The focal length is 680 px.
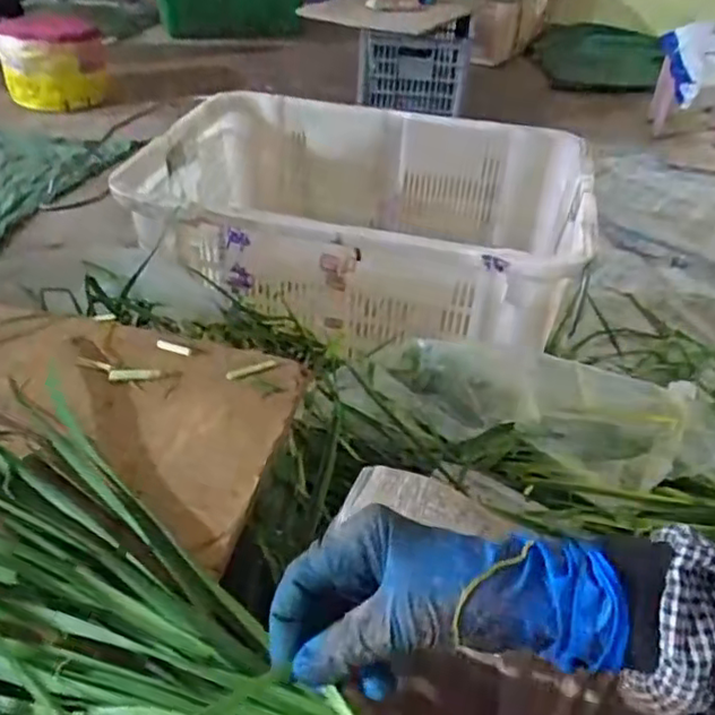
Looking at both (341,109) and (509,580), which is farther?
(341,109)

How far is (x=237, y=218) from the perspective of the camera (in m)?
0.891

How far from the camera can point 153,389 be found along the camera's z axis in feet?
1.689

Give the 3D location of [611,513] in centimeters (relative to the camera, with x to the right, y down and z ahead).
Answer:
(24.2, 14.8, 64.9)

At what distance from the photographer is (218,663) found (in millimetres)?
331

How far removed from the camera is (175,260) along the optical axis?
95.9 centimetres

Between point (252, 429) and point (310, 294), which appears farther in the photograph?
point (310, 294)

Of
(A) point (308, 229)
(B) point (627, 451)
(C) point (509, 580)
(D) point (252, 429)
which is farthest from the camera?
(A) point (308, 229)

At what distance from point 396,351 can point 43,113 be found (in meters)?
1.703

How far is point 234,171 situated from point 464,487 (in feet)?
2.702

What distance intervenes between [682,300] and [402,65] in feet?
3.338

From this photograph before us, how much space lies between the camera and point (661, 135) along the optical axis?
8.038 ft

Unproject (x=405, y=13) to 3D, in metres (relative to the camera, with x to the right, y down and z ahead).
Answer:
(0.143, -1.024, 2.022)

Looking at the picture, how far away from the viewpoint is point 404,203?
1.312 m

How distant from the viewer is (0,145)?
1746mm

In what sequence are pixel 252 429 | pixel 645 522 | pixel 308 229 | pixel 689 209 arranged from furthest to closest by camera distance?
1. pixel 689 209
2. pixel 308 229
3. pixel 645 522
4. pixel 252 429

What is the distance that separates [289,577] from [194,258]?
0.709 m

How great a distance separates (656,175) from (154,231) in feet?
5.095

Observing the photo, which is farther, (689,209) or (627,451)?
(689,209)

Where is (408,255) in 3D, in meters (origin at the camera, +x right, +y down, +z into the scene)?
(0.065, -0.130, 0.865)

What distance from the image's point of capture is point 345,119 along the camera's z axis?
3.953 feet

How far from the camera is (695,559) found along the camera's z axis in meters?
0.302

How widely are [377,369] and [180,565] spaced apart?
39.7 cm
